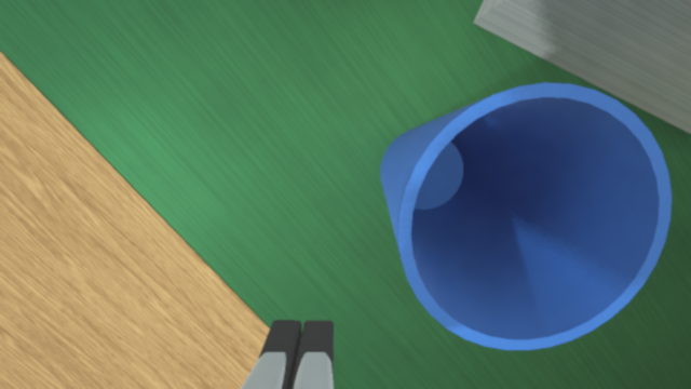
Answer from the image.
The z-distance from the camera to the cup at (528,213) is 126 millimeters.
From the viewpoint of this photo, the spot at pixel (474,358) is 204 millimeters away.
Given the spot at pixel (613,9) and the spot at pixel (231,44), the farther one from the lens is the spot at pixel (231,44).
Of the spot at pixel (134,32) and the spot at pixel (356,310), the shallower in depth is the spot at pixel (134,32).
